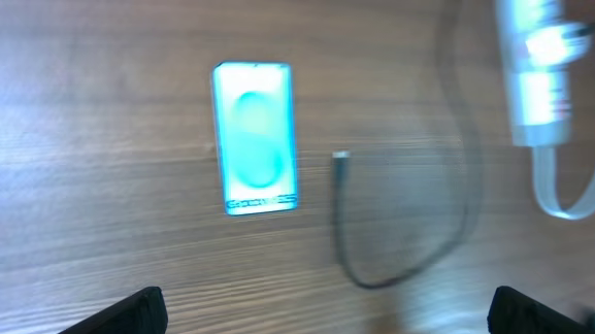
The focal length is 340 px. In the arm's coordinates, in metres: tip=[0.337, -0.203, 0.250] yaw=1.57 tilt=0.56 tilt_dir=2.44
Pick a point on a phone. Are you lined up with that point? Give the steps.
Phone: pixel (253, 88)
Going straight down, the gripper lands at: (232, 211)
Gap right in the image ~ 0.018 m
Gap up in the image ~ 0.120 m
Image right, in the arm's axes = (cos(yaw), sin(yaw)) = (cos(1.57), sin(1.57)) = (0.001, 1.000)
Image up, in the arm's axes = (-sin(yaw), cos(yaw)) = (-1.000, 0.001)
Move = gap right * image right + gap up * image up = 0.018 * (0.001, 1.000) + 0.120 * (-1.000, 0.001) = (-0.120, 0.018) m
Target = tip + move = (0.337, -0.203) + (-0.120, 0.018) = (0.217, -0.185) m
Length of the move = sqrt((-0.120)**2 + 0.018**2) = 0.121 m
Lined up (within 0.02 m)? 0.121 >= 0.02, so no
